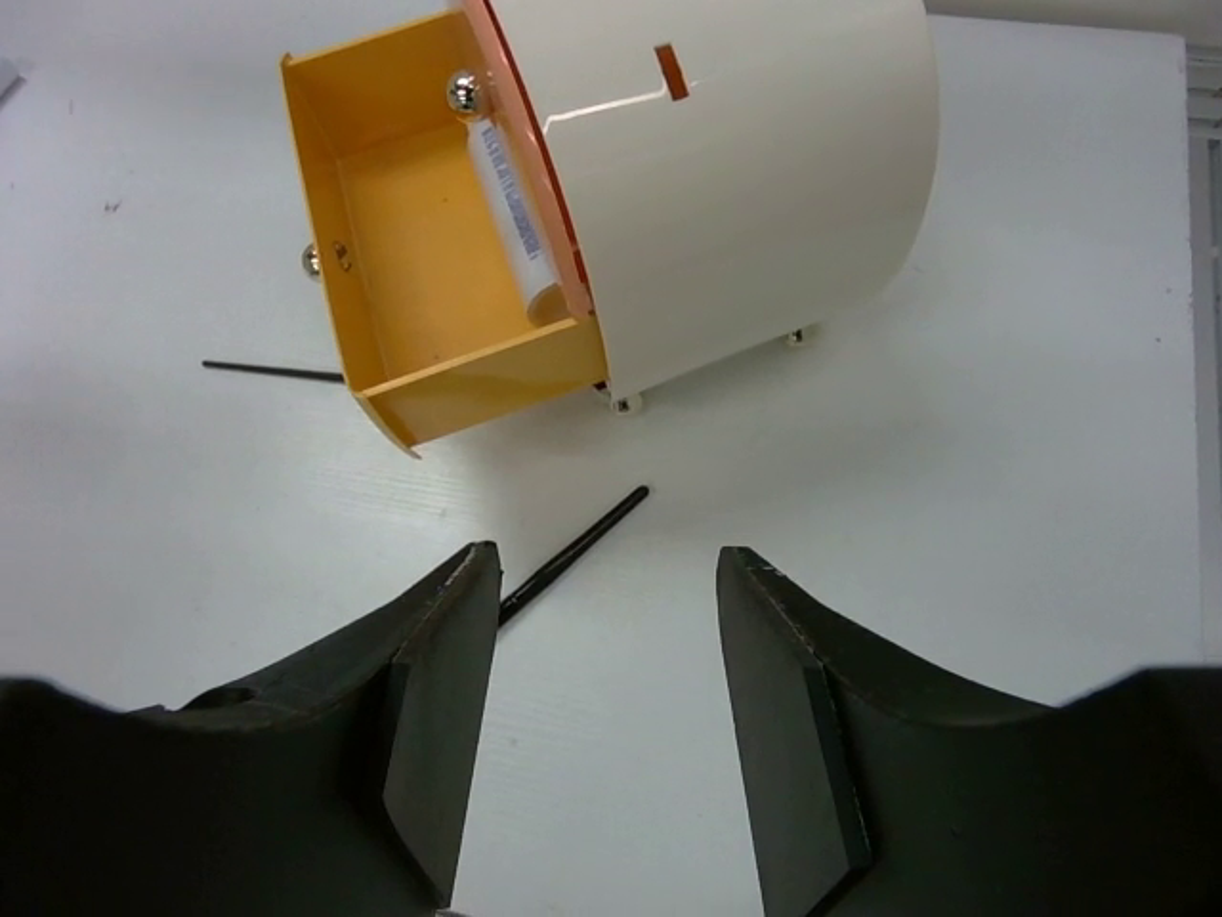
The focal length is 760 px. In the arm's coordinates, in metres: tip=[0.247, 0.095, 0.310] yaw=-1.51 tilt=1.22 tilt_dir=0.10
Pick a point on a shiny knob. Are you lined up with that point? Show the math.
Shiny knob: at (464, 94)
Where the gripper would land if it went straight down: (661, 682)
Gap right in the picture: about -0.073 m
Gap up in the picture: about 0.232 m
Picture right, in the arm's axes = (cos(yaw), sin(yaw)) = (cos(-1.51), sin(-1.51)) = (0.061, -0.998)
Picture up, in the arm's axes = (-sin(yaw), cos(yaw)) = (0.998, 0.061)
Move = gap right * picture right + gap up * picture up = -0.073 * (0.061, -0.998) + 0.232 * (0.998, 0.061) = (0.227, 0.087) m
New position = tip + move = (0.247, 0.095) + (0.227, 0.087) = (0.474, 0.182) m
Length of the move = sqrt(0.227^2 + 0.087^2) = 0.243 m
Lined up (within 0.02 m)? 0.243 >= 0.02, so no
